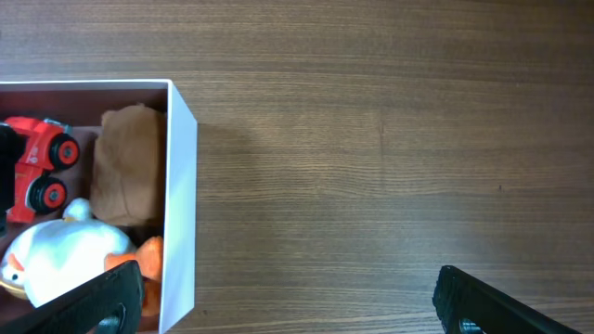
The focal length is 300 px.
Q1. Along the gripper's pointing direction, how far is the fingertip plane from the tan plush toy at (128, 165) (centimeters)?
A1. About 14.0 cm.

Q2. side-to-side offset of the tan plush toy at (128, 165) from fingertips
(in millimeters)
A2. 130 mm left.

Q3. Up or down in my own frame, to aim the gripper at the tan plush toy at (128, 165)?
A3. Down.

